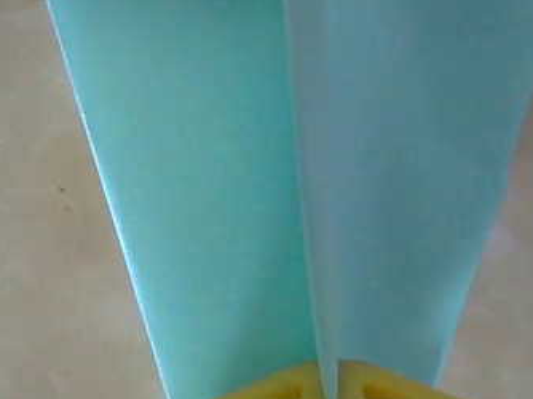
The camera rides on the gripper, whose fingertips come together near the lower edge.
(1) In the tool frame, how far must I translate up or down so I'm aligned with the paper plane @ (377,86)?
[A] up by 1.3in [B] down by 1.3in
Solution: A
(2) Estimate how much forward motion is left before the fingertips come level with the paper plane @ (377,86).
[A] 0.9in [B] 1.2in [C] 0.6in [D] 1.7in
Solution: D
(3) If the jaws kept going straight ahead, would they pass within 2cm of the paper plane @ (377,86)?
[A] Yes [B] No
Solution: B
